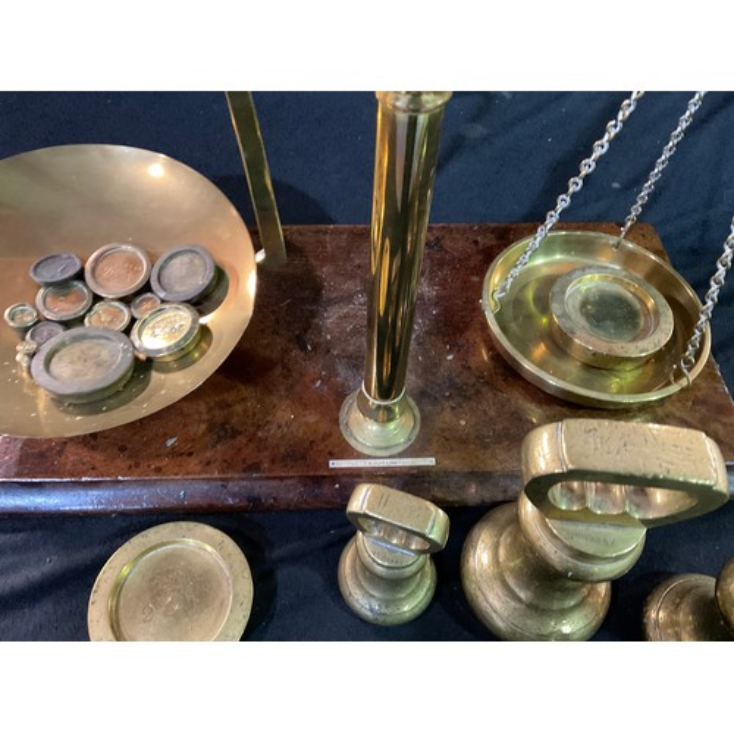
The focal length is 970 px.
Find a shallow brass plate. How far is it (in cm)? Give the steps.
Pixel: (549, 353)
Endpoints: (485, 282), (702, 364)
Apparent size = √((702 − 485)² + (364 − 282)²) = 232 px
Real size ≈ 22.1 cm
Distance from the camera = focal length × real size / apparent size = 970 × 22.1 / 232 = 92.4 cm
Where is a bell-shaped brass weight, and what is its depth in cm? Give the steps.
Pixel: (582, 521)
Endpoints: (479, 615), (693, 430)
Apparent size = √((693 − 479)² + (615 − 430)²) = 283 px
Real size ≈ 19.4 cm
Distance from the camera = focal length × real size / apparent size = 970 × 19.4 / 283 = 66.5 cm
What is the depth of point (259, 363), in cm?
88.2
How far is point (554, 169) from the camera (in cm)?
120.1
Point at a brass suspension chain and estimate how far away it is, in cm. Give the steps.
Pixel: (570, 193)
Endpoints: (495, 309), (639, 91)
Apparent size = √((639 − 495)² + (309 − 91)²) = 261 px
Real size ≈ 21.2 cm
Distance from the camera = focal length × real size / apparent size = 970 × 21.2 / 261 = 78.8 cm
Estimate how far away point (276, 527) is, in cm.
89.6
